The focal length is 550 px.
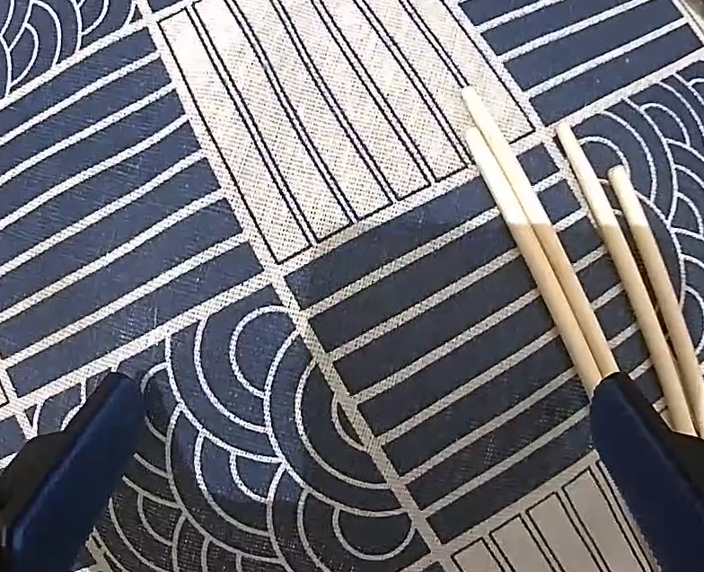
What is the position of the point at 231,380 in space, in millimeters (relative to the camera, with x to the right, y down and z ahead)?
(-26, 21, 118)

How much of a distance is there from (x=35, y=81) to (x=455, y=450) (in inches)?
5.50

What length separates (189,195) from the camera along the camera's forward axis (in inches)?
4.76

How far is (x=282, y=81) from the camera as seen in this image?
0.125m

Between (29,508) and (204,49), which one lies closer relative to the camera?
(29,508)

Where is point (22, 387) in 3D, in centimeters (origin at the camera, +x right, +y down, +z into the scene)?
(-7.9, 2.6, 11.5)

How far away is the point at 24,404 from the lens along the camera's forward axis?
0.115m

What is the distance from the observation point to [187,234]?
12.0 centimetres

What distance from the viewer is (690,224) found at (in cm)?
12.7

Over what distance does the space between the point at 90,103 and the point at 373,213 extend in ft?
0.249

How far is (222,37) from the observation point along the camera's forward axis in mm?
125

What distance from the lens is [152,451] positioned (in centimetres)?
11.6

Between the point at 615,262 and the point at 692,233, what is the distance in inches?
1.08

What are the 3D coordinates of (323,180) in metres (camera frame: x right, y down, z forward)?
(-0.006, -0.024, 0.124)

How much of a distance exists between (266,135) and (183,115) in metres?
0.021

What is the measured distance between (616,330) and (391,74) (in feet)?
0.273

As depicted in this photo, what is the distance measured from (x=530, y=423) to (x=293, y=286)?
62 mm

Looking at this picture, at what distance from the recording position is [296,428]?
0.118 metres

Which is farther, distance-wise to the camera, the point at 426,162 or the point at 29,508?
the point at 426,162

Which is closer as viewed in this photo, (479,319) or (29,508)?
(29,508)

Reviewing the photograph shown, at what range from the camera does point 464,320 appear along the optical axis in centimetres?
12.2
